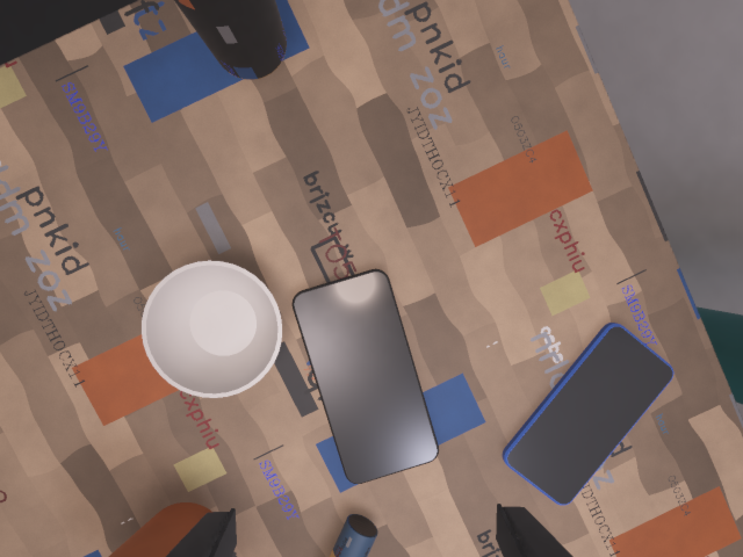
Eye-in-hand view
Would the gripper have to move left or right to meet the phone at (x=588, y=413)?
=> Right for the phone at (x=588, y=413).
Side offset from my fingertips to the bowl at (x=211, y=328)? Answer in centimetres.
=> It's 11.5 centimetres to the left.
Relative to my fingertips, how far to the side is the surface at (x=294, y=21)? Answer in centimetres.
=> Estimate: 5.1 centimetres to the left.
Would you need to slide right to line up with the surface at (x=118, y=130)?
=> no
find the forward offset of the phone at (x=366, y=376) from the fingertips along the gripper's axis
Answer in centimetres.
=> 21.9 centimetres ahead.
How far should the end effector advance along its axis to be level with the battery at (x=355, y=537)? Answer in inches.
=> Something like 7.7 inches.
